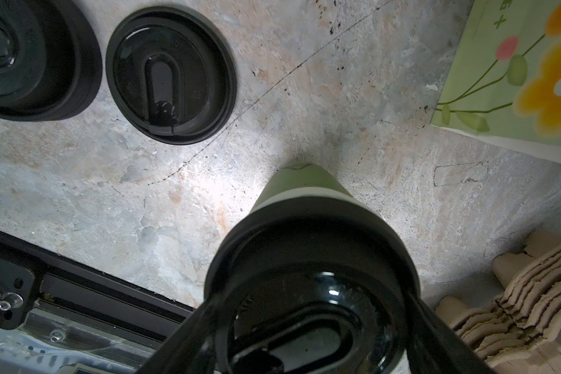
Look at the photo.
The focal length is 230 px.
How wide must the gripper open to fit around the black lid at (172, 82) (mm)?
The breadth of the black lid at (172, 82) is about 83 mm.
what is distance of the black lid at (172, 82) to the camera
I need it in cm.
The black lid at (172, 82) sits 16 cm from the camera.
